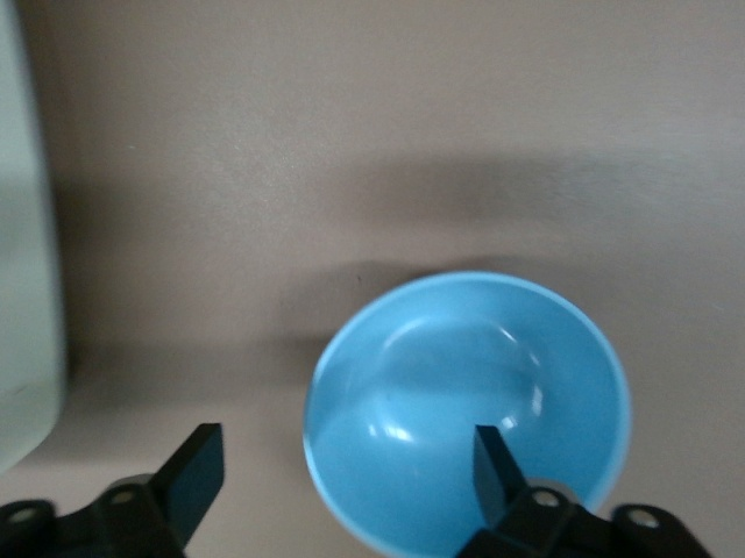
For alignment with the blue bowl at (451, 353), is a rightward move of the end effector required?
yes
What distance along the pointing axis separates the jaws from the blue bowl (millimetres)? A rough figure will do.
approx. 51mm
What's the gripper-frame vertical offset between the gripper's line and the blue bowl (millimetres)? A rough figure will do.
25mm up
